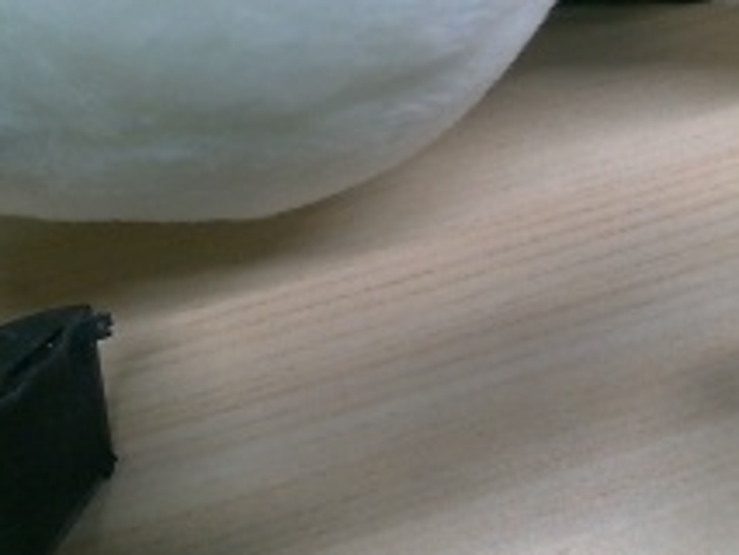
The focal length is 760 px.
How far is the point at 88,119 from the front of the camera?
0.065 m

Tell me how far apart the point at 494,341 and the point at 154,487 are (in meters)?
0.052

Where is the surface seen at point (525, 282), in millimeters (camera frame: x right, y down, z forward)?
(24, 1, 114)

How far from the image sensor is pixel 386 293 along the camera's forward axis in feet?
0.374

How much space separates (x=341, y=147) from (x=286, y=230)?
0.046 meters

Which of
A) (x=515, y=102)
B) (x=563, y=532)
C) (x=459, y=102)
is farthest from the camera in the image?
(x=515, y=102)

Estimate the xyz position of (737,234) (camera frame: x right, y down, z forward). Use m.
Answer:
(0.058, -0.007, 0.117)

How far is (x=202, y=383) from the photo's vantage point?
0.357 feet

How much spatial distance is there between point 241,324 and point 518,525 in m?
0.049

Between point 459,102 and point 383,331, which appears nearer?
point 459,102

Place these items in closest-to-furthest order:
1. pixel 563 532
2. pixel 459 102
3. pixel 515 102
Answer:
1. pixel 459 102
2. pixel 563 532
3. pixel 515 102

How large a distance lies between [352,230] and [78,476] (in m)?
0.055

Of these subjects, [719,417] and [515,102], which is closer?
[719,417]

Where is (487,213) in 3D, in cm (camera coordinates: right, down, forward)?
(1.9, -1.0, 11.9)

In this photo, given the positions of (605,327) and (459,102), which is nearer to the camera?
(459,102)

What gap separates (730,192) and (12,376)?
107 millimetres

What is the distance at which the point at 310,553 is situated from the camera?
99mm

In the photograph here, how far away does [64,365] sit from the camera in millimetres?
81

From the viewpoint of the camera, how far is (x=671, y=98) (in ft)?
0.422

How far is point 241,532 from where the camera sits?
10.0 centimetres

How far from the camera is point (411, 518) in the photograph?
0.329 ft

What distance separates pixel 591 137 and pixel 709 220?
2.3 cm

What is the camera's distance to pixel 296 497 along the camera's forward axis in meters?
0.102
